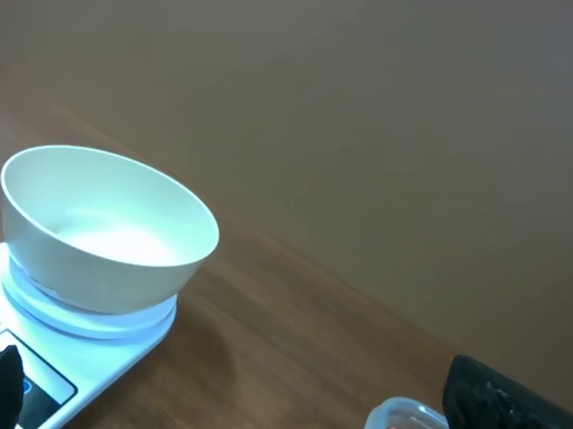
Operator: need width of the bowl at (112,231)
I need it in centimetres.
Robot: 13.2 centimetres.
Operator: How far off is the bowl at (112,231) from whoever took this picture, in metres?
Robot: 0.399 metres.
